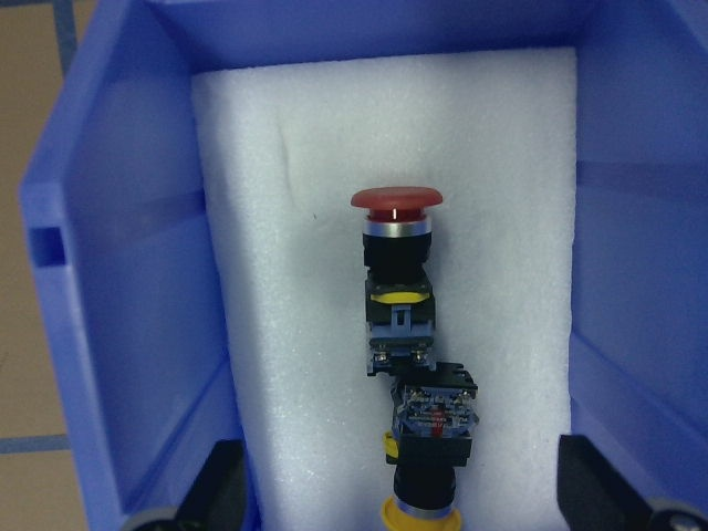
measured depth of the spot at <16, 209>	0.283 metres.
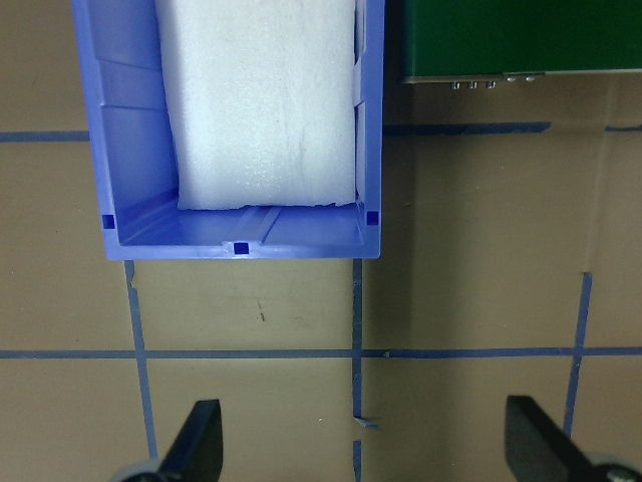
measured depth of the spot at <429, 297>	0.506 metres.
